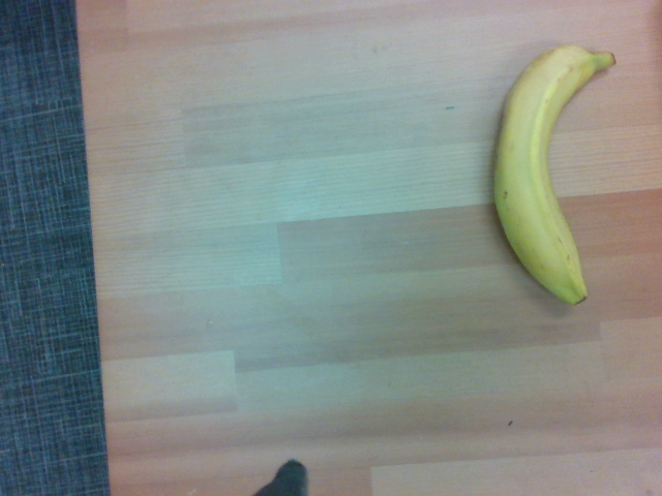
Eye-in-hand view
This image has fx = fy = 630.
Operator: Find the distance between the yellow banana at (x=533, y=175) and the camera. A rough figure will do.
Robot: 394 mm
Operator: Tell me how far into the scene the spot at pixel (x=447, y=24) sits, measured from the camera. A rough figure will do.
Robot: 437 mm
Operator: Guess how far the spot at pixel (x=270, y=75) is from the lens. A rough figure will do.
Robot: 442 mm
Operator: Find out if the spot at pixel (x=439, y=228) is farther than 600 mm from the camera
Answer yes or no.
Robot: No
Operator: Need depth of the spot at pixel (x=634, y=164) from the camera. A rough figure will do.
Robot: 429 mm
